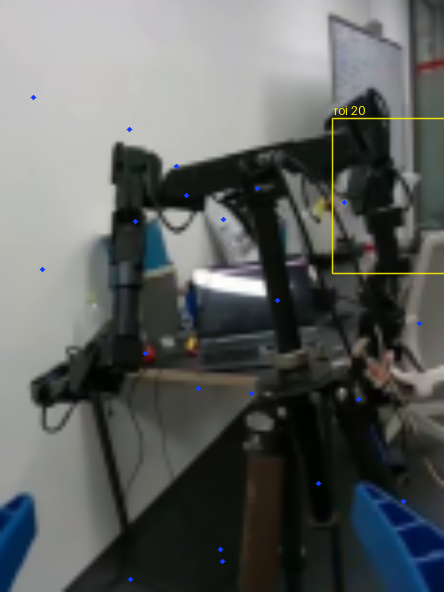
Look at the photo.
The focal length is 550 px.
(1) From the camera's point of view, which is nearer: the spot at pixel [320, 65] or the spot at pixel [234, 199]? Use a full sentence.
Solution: From the camera's viewpoint, the closer of the spot at pixel [320, 65] and the spot at pixel [234, 199] is the spot at pixel [234, 199].
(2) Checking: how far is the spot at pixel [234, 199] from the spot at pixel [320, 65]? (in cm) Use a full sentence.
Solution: The actual distance between the spot at pixel [234, 199] and the spot at pixel [320, 65] is close to 333 centimeters.
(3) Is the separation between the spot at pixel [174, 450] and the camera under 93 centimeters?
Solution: No.
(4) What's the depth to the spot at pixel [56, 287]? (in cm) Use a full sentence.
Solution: The range from the camera to the spot at pixel [56, 287] is 164 centimeters.
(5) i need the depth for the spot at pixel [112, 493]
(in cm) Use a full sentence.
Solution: The spot at pixel [112, 493] lies at roughly 181 centimeters from the camera.
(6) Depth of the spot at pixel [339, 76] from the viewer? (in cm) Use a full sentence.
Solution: The range from the camera to the spot at pixel [339, 76] is 308 centimeters.
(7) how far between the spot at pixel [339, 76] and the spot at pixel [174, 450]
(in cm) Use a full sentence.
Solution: A string stretched from the spot at pixel [339, 76] to the spot at pixel [174, 450] would measure 218 centimeters.
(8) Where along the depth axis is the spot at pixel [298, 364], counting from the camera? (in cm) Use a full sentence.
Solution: From the look of it, the spot at pixel [298, 364] is 70 centimeters from the camera.
